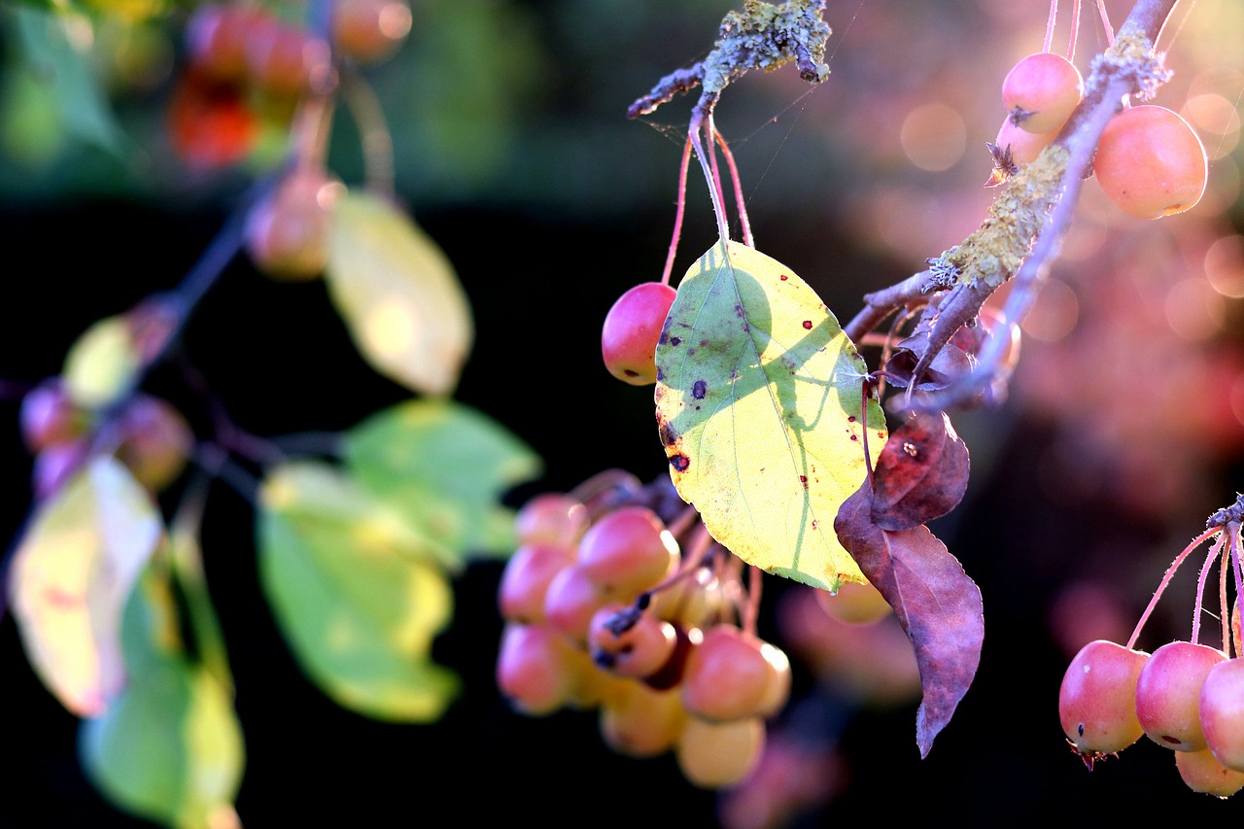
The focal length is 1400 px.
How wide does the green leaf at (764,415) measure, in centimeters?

approx. 2.5 cm

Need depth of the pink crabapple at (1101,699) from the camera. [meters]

approx. 0.187 m

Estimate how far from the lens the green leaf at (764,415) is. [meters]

approx. 0.171 m

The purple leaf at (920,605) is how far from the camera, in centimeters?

approx. 16.1 cm

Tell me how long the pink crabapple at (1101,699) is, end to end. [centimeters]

approx. 1.6 cm

